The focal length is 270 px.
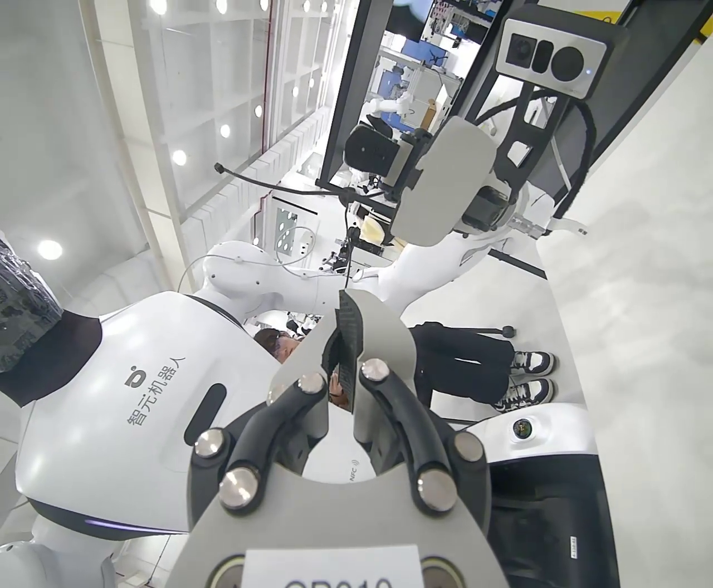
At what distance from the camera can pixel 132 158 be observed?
7.805 ft

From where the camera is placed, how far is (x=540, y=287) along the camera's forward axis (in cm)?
118.9

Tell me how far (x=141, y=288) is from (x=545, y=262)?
371.2 centimetres

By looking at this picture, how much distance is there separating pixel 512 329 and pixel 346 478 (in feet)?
3.66

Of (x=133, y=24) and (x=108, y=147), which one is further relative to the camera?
(x=108, y=147)

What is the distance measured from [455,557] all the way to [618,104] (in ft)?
1.92

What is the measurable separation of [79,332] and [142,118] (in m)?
2.74

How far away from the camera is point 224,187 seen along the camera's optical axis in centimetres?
384.4

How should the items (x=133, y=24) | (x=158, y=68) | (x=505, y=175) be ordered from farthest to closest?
(x=158, y=68) → (x=133, y=24) → (x=505, y=175)

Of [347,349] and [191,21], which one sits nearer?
[347,349]

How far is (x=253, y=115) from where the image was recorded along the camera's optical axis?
13.027 feet

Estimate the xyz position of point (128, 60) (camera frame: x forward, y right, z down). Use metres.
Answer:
(1.861, -1.691, -1.708)

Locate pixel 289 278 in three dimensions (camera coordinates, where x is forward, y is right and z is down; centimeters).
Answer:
(48.4, -10.9, -0.8)

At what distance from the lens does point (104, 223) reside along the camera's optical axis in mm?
2466

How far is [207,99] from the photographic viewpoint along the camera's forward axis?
304.7 cm

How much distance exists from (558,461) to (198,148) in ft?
13.48

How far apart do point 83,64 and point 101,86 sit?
0.18 metres

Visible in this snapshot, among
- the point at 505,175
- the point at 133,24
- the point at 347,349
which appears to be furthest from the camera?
the point at 133,24

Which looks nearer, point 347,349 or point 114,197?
point 347,349

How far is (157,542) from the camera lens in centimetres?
225.8

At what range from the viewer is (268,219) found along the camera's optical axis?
4934 millimetres

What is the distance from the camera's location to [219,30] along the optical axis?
2.75 meters

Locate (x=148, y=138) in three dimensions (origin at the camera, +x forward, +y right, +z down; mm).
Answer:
(2260, -1777, -1273)
